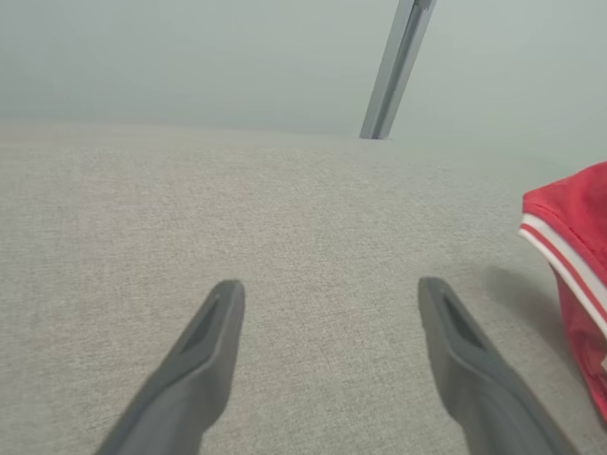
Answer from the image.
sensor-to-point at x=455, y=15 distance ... 70.4 cm.
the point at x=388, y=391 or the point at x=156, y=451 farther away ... The point at x=388, y=391.
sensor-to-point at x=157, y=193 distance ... 28.2 cm.
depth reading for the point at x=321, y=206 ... 30.7 cm.
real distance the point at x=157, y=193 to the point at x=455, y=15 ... 63.3 cm.
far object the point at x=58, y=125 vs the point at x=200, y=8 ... The point at x=200, y=8.
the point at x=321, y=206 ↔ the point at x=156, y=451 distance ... 24.8 cm.
